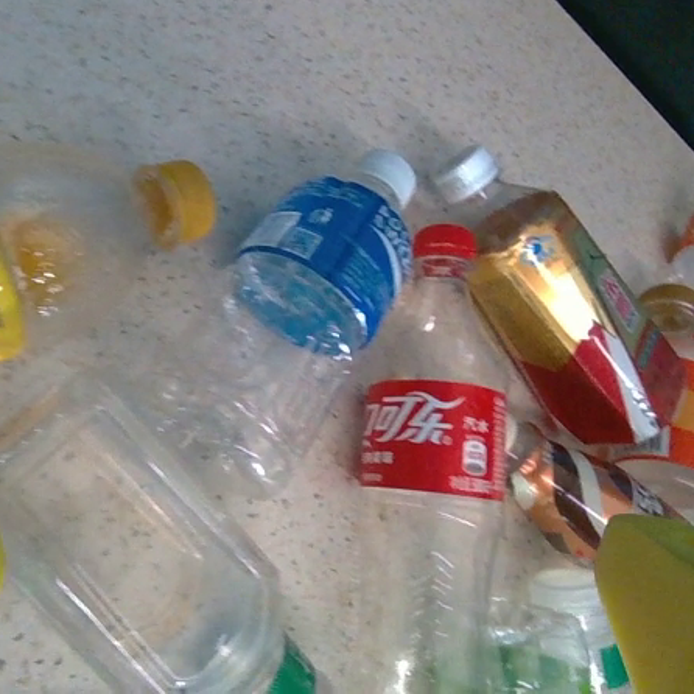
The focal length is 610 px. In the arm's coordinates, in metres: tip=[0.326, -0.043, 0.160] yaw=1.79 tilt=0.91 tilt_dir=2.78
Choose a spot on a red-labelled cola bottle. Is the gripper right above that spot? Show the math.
Red-labelled cola bottle: pixel (438, 445)
Where the gripper would land: (60, 502)
Gap right in the picture ≈ 0.130 m
Gap up in the picture ≈ 0.021 m
Picture right, in the arm's axes = (cos(yaw), sin(yaw)) = (cos(1.79), sin(1.79)) = (-0.217, 0.976)
Picture up, in the arm's axes = (-sin(yaw), cos(yaw)) = (-0.976, -0.217)
Move = gap right · picture right + gap up · picture up = 0.130 · (-0.217, 0.976) + 0.021 · (-0.976, -0.217) = (-0.049, 0.122) m
New position = tip + move = (0.326, -0.043) + (-0.049, 0.122) = (0.277, 0.079) m
Length of the move = √((-0.049)² + 0.122²) = 0.131 m
Lined up (within 0.02 m)? 0.131 ≥ 0.02, so no
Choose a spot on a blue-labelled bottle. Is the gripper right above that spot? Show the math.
Blue-labelled bottle: pixel (321, 266)
Where the gripper would land: (60, 502)
Gap right in the picture ≈ 0.068 m
Gap up in the picture ≈ 0.082 m
Picture right, in the arm's axes = (cos(yaw), sin(yaw)) = (cos(1.79), sin(1.79)) = (-0.217, 0.976)
Picture up, in the arm's axes = (-sin(yaw), cos(yaw)) = (-0.976, -0.217)
Move = gap right · picture right + gap up · picture up = 0.068 · (-0.217, 0.976) + 0.082 · (-0.976, -0.217) = (-0.095, 0.049) m
New position = tip + move = (0.326, -0.043) + (-0.095, 0.049) = (0.231, 0.006) m
Length of the move = √((-0.095)² + 0.049²) = 0.107 m
Lined up (within 0.02 m)? 0.107 ≥ 0.02, so no
